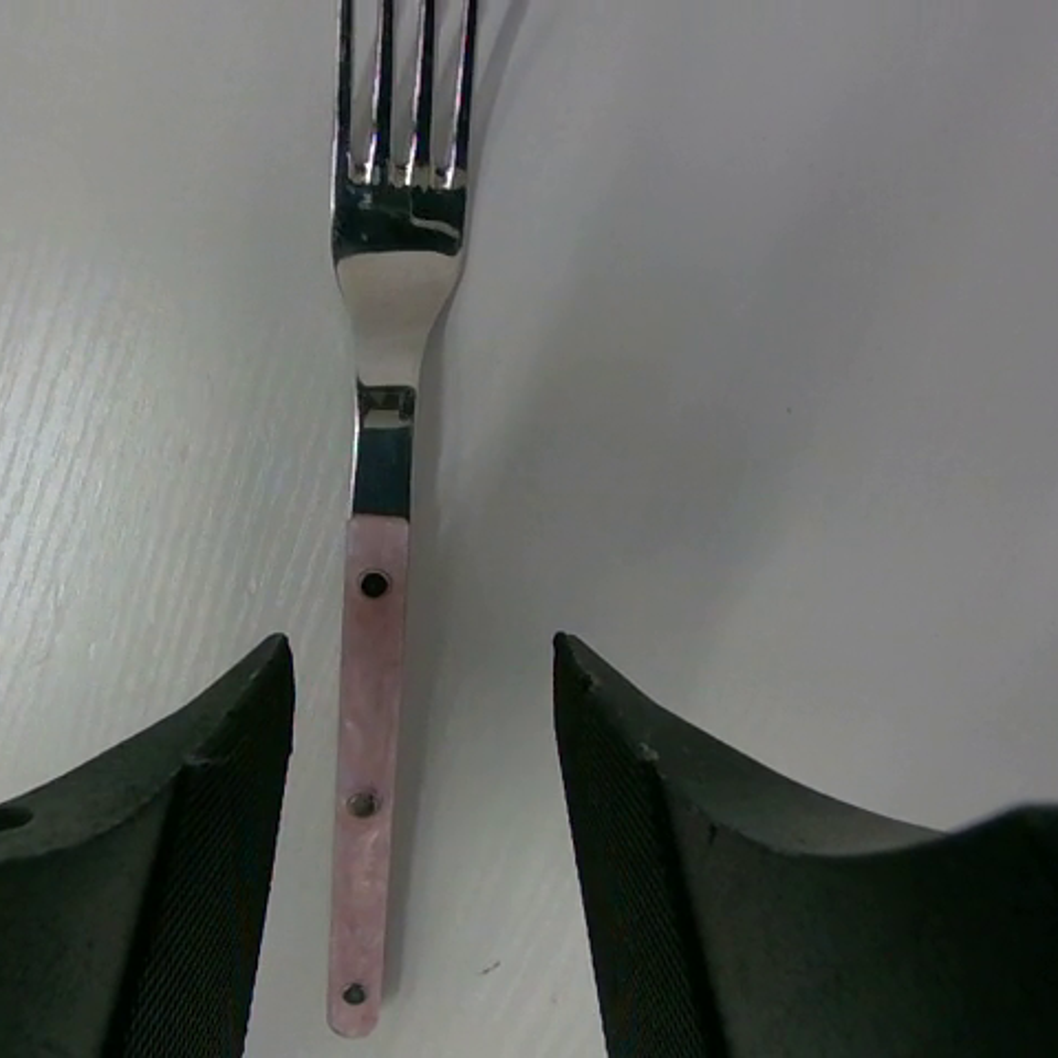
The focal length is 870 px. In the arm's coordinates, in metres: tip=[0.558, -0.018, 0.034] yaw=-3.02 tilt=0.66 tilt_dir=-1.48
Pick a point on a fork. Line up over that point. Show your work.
Fork: pixel (384, 640)
Spot straight below the gripper: (417, 618)
Gap right in the picture ≈ -0.006 m
Gap up in the picture ≈ -0.001 m
Picture right, in the arm's axes = (cos(yaw), sin(yaw)) = (cos(-3.02), sin(-3.02)) = (-0.993, -0.121)
Picture up, in the arm's axes = (-sin(yaw), cos(yaw)) = (0.121, -0.993)
Move = gap right * picture right + gap up * picture up = -0.006 * (-0.993, -0.121) + (-0.001) * (0.121, -0.993) = (0.006, 0.002) m
New position = tip + move = (0.558, -0.018) + (0.006, 0.002) = (0.564, -0.016) m
Distance to move = sqrt(0.006^2 + 0.002^2) = 0.006 m
Lined up already (within 0.02 m)? 0.006 < 0.02, so yes
